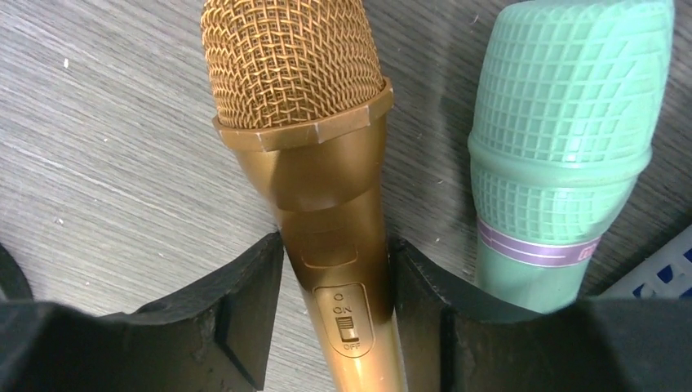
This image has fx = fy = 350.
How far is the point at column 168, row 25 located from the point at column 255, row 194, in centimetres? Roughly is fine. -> Around 7 cm
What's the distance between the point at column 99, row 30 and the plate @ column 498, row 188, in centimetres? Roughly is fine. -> I can't see the plate here.
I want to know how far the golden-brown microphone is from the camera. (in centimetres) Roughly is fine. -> Around 9 cm
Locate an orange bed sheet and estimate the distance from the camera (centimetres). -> I don't see any orange bed sheet in this image.
